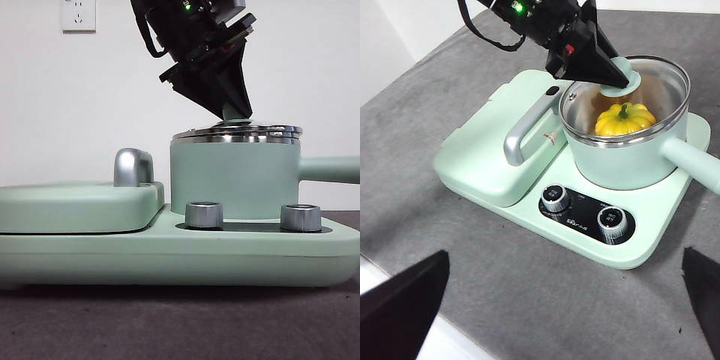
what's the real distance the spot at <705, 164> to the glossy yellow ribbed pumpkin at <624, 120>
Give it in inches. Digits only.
5.1

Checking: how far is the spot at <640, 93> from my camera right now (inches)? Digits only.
16.9

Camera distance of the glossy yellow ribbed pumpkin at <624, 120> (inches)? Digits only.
16.9

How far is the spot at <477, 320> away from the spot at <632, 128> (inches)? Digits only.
12.2

